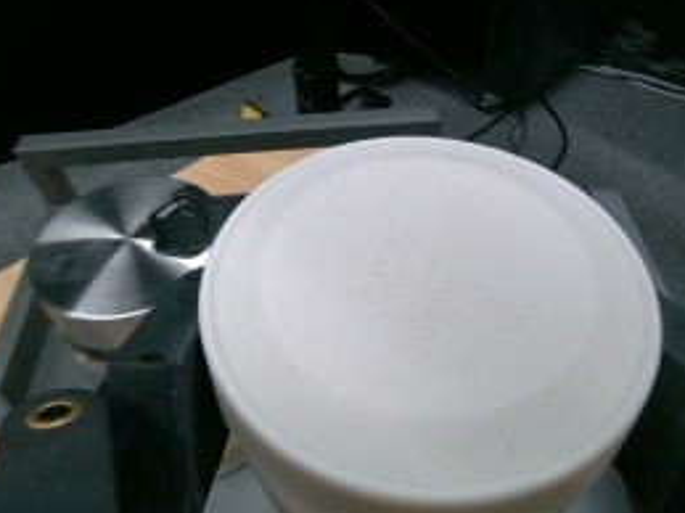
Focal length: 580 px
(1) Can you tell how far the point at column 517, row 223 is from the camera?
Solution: I'd estimate 7.6 centimeters.
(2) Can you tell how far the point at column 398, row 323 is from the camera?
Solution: I'd estimate 6.7 centimeters.
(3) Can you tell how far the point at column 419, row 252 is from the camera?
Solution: I'd estimate 7.3 centimeters.
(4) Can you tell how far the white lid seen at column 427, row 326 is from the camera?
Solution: I'd estimate 6.6 centimeters.
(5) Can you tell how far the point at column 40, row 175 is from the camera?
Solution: I'd estimate 30.8 centimeters.
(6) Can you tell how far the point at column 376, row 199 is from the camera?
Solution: I'd estimate 7.9 centimeters.
